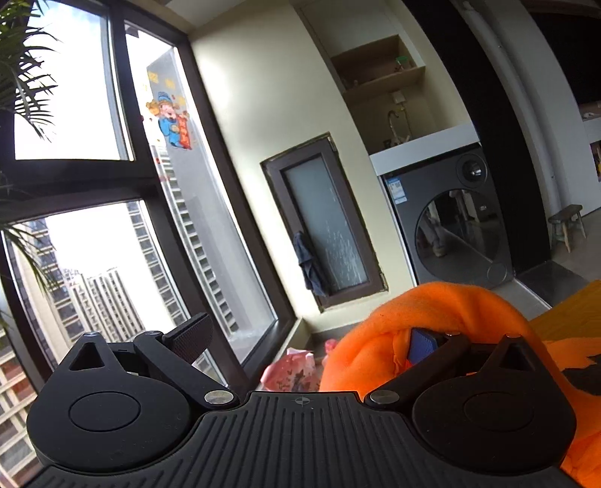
Question: Estimate the camera's range to the surface at (365, 225). I need it in m.
Answer: 1.59

Question: Camera distance of the surface at (432, 167), in m?
Answer: 1.35

Question: I'd like the distance from the camera to the surface at (455, 255). I need it in m.
Answer: 1.42

Question: In terms of distance to the camera, which is greater: the surface at (177, 140) or the surface at (422, 134)?
Answer: surface at (422, 134)

Question: Measure the surface at (455, 255) to the surface at (177, 140), straight line. I need it in m.
Answer: 1.65

